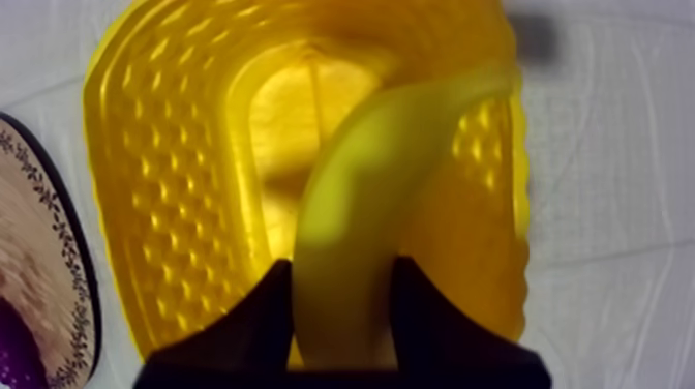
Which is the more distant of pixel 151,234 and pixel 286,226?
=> Pixel 286,226
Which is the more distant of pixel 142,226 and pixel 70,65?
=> Pixel 70,65
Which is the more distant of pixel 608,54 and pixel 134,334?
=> Pixel 608,54
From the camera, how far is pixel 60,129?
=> About 25.4 cm
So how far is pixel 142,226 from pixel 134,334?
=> About 5.4 cm
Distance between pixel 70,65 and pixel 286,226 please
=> About 21.9 cm
